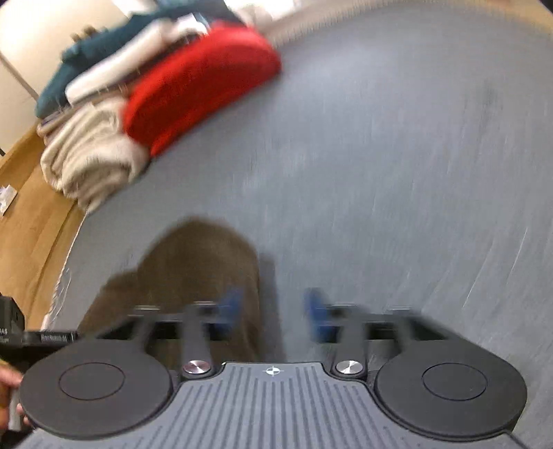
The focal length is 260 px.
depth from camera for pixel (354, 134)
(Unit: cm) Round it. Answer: Roughly 36 centimeters
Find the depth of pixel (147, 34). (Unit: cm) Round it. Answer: Roughly 58 centimeters
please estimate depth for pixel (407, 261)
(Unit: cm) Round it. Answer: Roughly 22 centimeters
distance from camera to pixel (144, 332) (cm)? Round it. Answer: Roughly 7 centimeters
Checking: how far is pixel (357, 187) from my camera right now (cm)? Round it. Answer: Roughly 30 centimeters
